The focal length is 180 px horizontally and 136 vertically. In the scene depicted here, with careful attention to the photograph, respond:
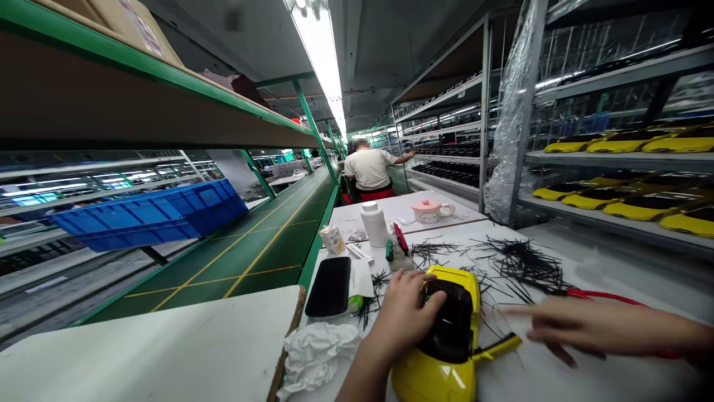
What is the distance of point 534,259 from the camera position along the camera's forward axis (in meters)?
0.405

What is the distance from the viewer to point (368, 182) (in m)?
1.796

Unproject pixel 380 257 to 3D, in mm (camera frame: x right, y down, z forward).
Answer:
(47, 213, 503)

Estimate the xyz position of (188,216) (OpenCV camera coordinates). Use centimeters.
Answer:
(-94.9, 11.2, 95.8)

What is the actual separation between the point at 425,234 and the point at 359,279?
0.996ft

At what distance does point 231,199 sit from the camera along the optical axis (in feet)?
3.997

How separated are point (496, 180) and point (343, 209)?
2.629ft

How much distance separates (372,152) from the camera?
5.915 ft

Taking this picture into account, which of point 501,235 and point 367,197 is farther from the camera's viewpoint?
point 367,197

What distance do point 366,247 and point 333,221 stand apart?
0.335 meters

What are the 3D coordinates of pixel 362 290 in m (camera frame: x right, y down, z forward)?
(-0.004, 0.246, 0.368)

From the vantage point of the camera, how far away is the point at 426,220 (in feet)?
2.134

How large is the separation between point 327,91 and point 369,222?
1.597 m

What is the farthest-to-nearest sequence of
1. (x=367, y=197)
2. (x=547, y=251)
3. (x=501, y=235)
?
(x=367, y=197)
(x=501, y=235)
(x=547, y=251)

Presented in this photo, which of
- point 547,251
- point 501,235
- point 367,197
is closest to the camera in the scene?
point 547,251

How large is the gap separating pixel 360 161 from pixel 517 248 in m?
1.556

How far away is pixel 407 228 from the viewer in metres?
0.661

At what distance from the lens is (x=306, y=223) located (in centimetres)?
87.8

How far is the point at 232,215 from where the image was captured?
1235 mm

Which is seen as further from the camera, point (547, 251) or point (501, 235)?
point (501, 235)

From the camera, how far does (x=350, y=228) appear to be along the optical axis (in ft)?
2.428

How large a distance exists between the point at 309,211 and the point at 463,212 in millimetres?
810
